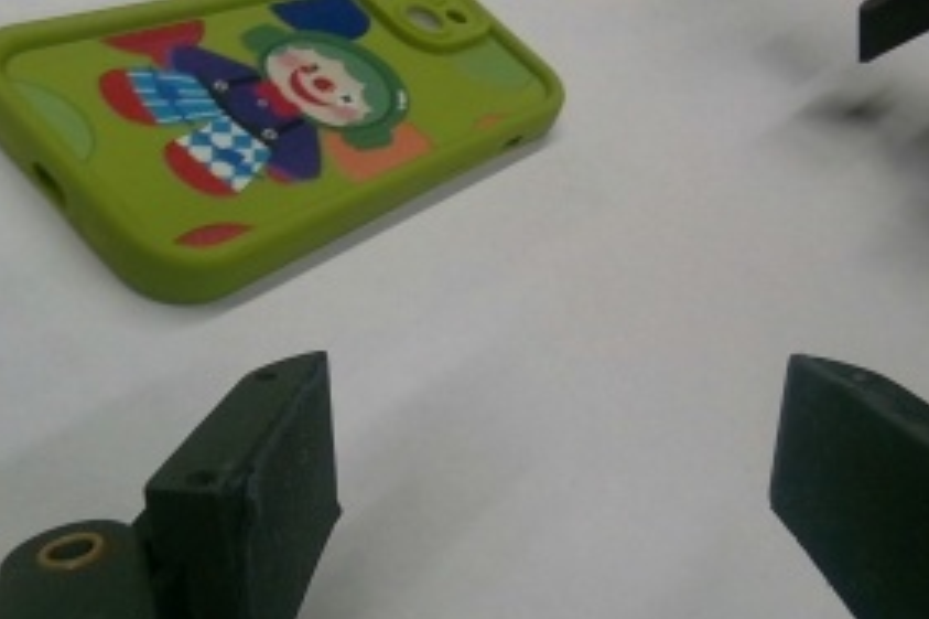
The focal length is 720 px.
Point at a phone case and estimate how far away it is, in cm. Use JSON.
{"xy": [223, 127], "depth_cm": 17.0}
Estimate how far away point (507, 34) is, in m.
0.23
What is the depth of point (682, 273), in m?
0.23
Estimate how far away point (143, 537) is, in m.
0.07
